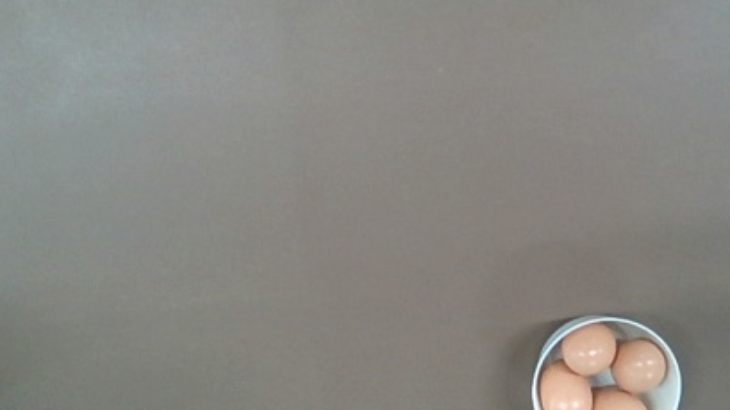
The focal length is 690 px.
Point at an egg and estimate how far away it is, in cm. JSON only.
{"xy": [589, 348], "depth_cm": 54.3}
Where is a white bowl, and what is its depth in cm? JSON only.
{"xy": [661, 401], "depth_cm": 56.2}
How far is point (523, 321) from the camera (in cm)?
59.0
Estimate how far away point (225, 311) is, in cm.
58.8
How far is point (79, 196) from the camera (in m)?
0.575
